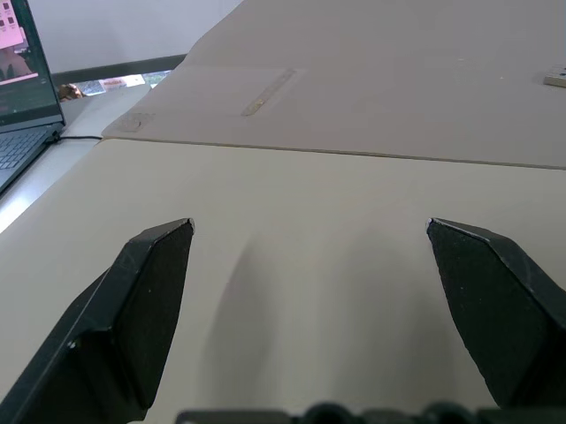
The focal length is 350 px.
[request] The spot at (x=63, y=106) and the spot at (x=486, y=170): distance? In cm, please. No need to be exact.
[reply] 73
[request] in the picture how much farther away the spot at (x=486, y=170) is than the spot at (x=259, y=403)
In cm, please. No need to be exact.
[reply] 4
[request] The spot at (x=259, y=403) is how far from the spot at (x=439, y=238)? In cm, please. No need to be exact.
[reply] 7
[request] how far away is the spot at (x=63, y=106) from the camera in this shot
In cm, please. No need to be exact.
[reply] 65
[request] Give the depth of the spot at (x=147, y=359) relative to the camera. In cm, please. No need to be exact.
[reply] 7
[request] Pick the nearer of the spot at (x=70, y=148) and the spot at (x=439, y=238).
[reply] spot at (x=439, y=238)
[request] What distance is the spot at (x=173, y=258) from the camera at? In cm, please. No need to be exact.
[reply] 8
